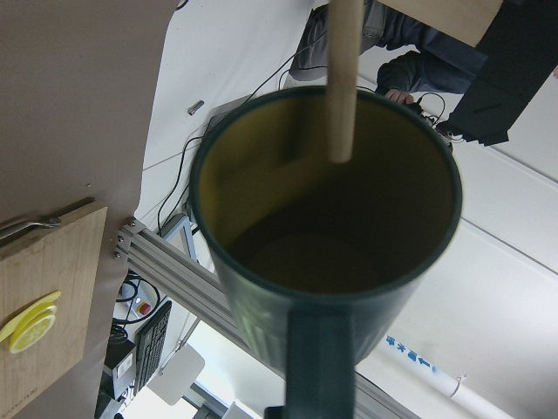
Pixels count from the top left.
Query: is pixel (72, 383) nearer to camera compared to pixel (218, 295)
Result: no
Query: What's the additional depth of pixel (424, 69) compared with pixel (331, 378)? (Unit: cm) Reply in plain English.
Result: Along the optical axis, pixel (424, 69) is offset behind pixel (331, 378) by 124.2 cm.
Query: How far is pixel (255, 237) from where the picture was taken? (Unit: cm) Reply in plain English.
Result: Pixel (255, 237) lies at roughly 19.0 cm from the camera.
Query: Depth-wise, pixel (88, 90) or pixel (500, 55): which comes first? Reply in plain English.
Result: Looking at pixel (88, 90) and pixel (500, 55), what sits nearer the lens is pixel (88, 90).
